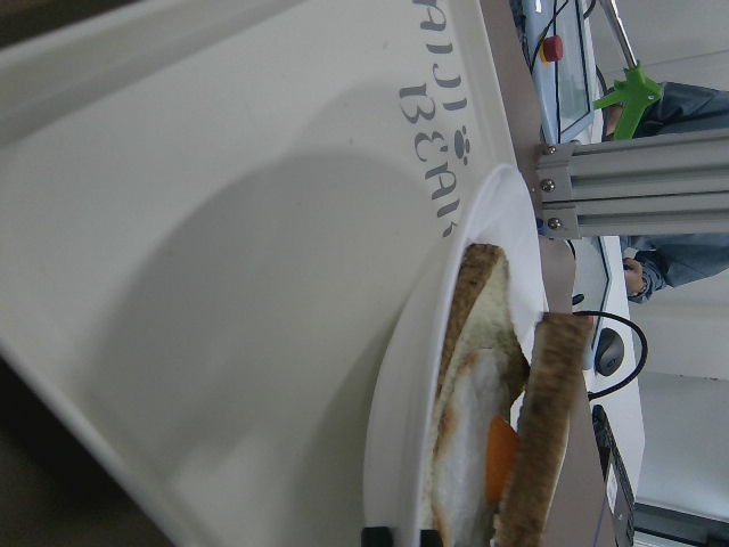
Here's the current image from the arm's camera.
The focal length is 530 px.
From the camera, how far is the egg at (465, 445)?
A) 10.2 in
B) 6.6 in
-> B
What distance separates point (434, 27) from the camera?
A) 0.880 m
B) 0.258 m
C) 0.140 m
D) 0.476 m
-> B
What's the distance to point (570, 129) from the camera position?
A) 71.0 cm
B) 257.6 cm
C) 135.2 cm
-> A
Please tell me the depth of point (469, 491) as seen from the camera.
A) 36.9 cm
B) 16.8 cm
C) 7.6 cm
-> B
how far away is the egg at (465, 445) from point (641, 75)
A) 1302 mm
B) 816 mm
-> B
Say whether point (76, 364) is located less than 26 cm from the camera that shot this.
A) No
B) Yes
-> B
